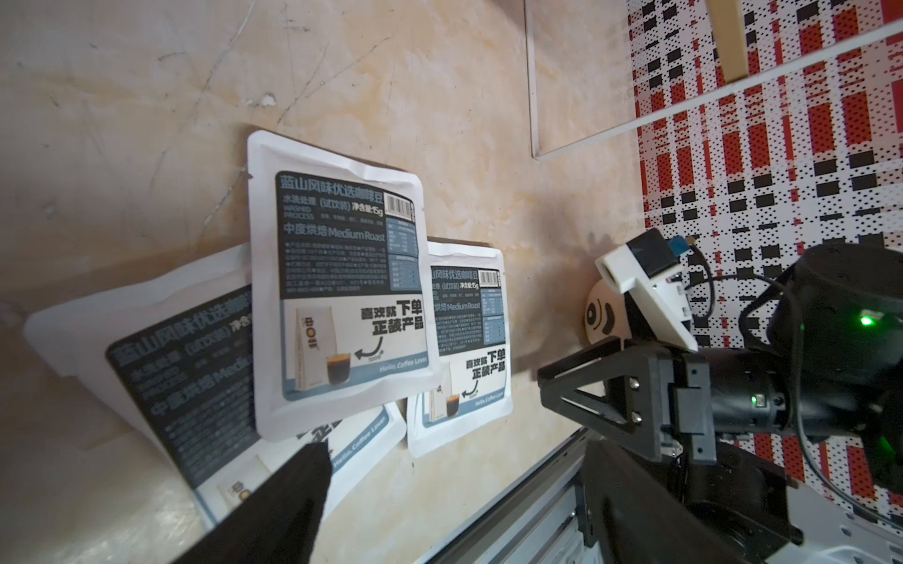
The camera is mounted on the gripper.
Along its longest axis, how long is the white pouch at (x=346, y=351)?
122mm.

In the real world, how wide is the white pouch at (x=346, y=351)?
85mm.

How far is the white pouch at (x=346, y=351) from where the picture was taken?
151mm.

